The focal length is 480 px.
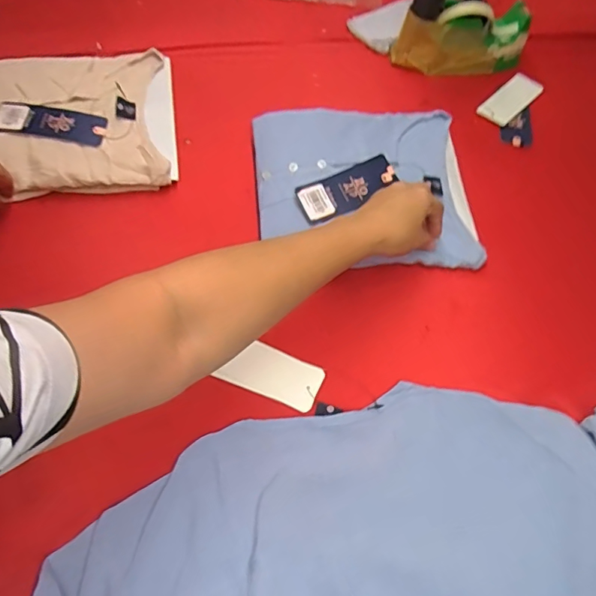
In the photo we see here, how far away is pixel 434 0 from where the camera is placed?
2.198ft

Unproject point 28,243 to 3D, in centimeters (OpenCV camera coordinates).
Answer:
(-32.9, -6.4, 60.5)

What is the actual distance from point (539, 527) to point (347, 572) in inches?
6.63

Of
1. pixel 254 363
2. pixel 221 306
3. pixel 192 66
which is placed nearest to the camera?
pixel 221 306

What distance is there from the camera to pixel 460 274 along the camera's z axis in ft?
1.801

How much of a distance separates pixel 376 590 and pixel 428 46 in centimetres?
69.6

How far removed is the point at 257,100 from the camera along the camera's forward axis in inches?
26.96

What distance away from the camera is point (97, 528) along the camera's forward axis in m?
0.391

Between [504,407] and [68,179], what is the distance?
1.700 feet

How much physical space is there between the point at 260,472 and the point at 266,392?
7.2cm

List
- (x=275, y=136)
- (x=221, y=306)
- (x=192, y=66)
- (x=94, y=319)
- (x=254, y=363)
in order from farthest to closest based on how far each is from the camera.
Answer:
(x=192, y=66) > (x=275, y=136) > (x=254, y=363) > (x=221, y=306) > (x=94, y=319)

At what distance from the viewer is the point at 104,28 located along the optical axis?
75.4cm

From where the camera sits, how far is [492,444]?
17.12 inches

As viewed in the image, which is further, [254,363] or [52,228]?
[52,228]

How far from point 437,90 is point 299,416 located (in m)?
0.545

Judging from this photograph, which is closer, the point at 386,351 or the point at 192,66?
the point at 386,351

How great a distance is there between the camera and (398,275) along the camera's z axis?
20.90 inches

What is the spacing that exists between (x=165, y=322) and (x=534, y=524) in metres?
0.350

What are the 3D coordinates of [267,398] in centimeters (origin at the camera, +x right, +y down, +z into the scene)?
(-2.8, 9.7, 45.1)

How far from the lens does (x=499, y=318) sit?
535mm

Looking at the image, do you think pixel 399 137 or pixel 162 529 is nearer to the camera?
pixel 162 529

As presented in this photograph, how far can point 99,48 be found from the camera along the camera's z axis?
0.713 meters

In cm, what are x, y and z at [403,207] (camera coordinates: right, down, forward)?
(10.3, -8.5, 47.2)
